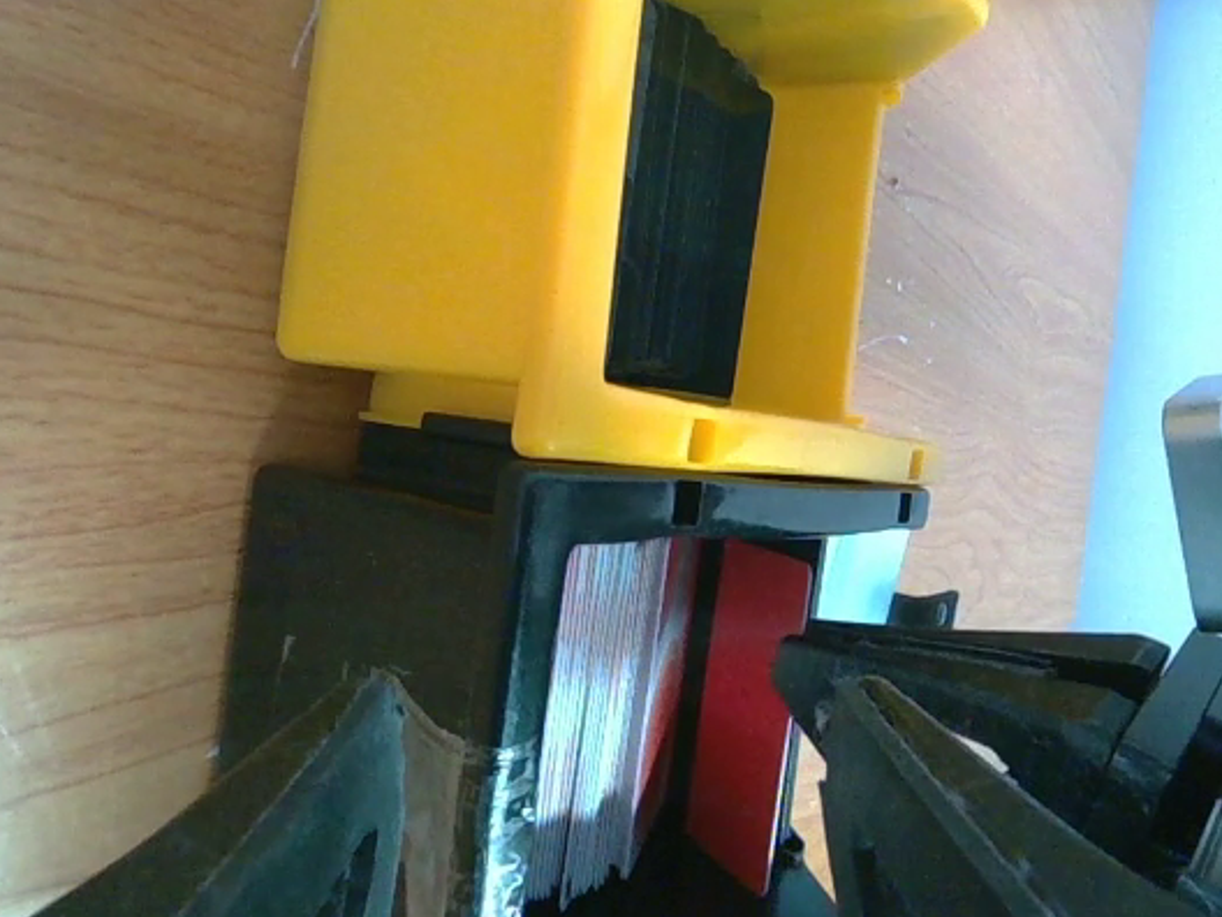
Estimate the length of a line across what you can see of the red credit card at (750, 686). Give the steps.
Actual size ≈ 8.4 cm
Edge pixels: (726, 870), (768, 553)
Size in pixels = sqrt((768 - 726)^2 + (870 - 553)^2) = 320 px
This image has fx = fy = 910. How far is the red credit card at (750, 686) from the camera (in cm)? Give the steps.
Distance = focal length * actual size / size in pixels = 910 * 8.4 / 320 = 23.9 cm
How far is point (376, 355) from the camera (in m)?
0.143
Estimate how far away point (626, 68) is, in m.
0.121
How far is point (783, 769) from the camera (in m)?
0.229
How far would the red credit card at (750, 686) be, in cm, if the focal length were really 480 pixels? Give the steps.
Distance = focal length * actual size / size in pixels = 480 * 8.4 / 320 = 12.6 cm
